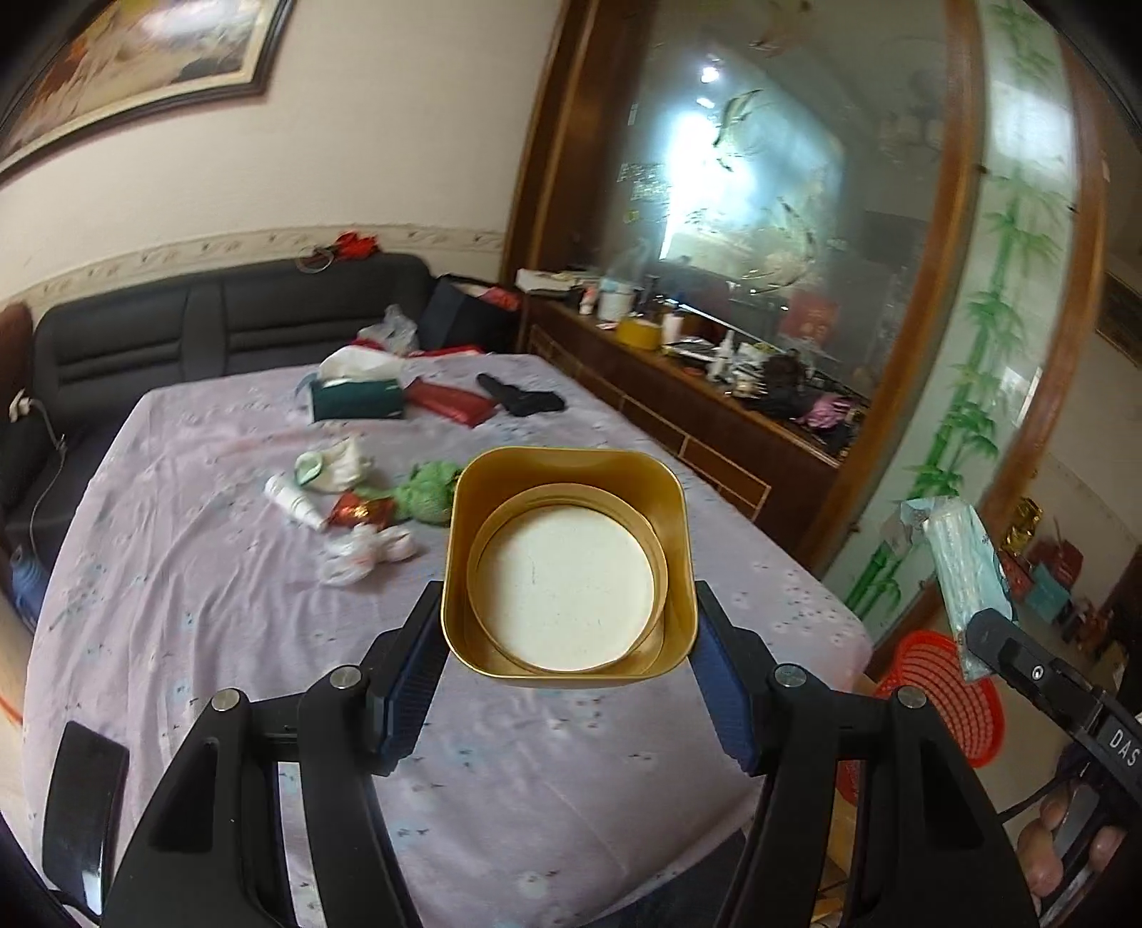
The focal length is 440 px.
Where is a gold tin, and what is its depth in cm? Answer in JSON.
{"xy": [497, 475], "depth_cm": 11.7}
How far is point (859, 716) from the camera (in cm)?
6.2
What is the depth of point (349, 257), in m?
1.364
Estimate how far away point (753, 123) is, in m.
0.725
